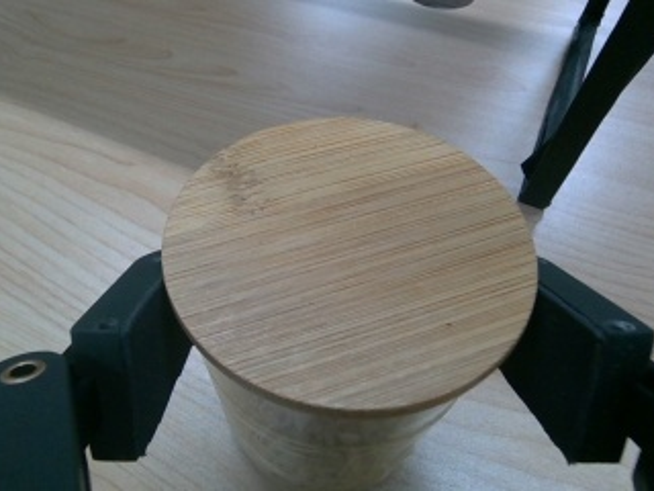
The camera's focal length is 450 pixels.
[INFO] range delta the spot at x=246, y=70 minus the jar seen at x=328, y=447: 208 millimetres
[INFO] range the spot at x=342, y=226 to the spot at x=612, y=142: 250 millimetres
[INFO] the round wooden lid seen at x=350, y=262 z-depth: 75 millimetres
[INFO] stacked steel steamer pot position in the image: No stacked steel steamer pot visible
